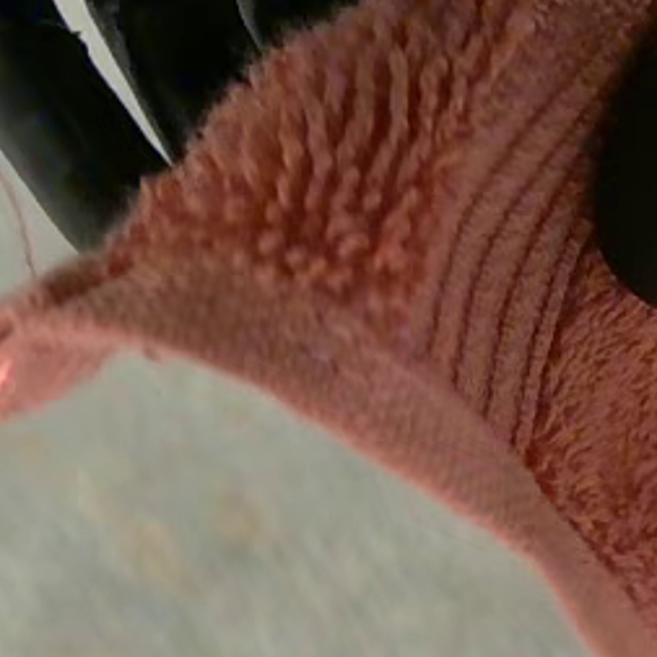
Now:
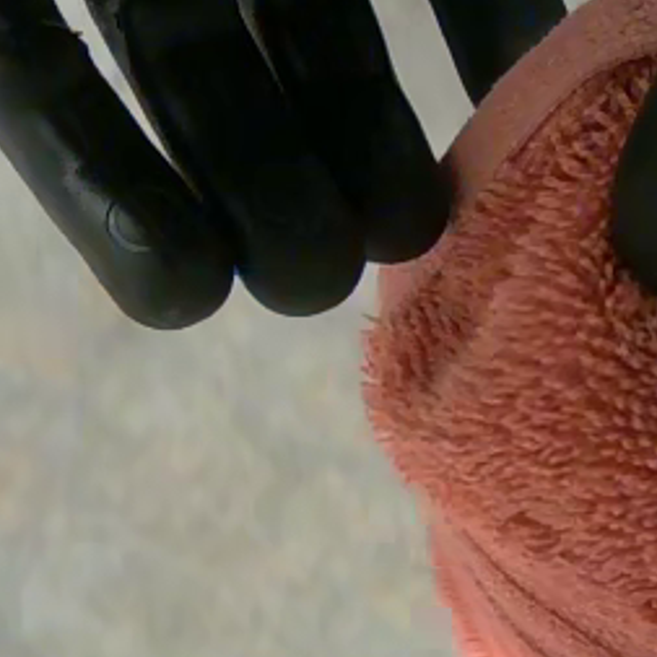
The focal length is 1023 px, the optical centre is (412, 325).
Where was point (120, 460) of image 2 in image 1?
out of view
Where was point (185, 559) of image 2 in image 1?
out of view
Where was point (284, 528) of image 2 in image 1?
out of view
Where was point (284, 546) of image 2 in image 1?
out of view
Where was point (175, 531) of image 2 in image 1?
out of view
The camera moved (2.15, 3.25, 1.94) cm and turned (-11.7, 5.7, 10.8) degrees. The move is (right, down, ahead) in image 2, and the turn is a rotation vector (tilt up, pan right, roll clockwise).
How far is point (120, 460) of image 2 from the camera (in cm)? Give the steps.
Match in image 1: out of view, so can't triangulate
Estimated depth ~ 64.4 cm
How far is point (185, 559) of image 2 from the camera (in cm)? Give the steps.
Match in image 1: out of view, so can't triangulate
Estimated depth ~ 65.3 cm
